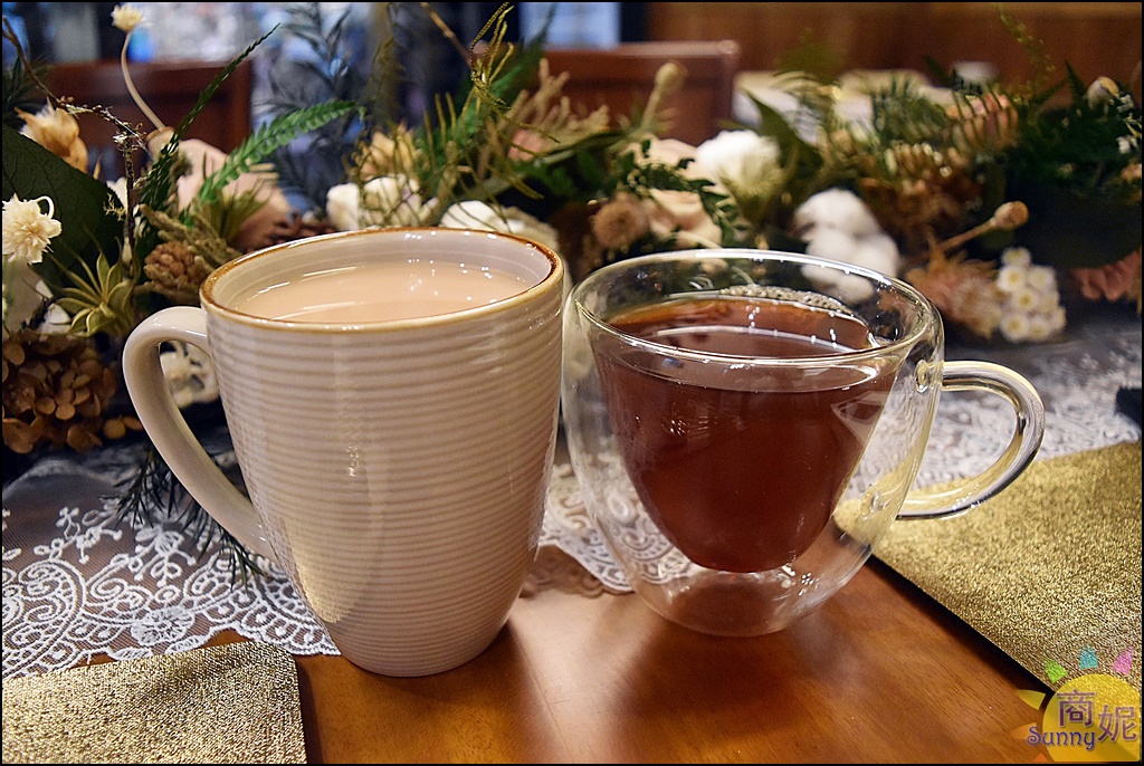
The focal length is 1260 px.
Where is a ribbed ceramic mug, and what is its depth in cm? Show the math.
Position in the image: (378, 427)
Edges: (308, 238), (464, 660)
Size in pixels = √((464 − 308)² + (660 − 238)²) = 450 px
Actual size ≈ 10.7 cm
Distance = focal length × actual size ÷ size in pixels = 1260 × 10.7 ÷ 450 = 30.0 cm
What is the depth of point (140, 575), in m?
0.369
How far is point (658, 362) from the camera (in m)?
0.313
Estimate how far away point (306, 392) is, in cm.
28.1
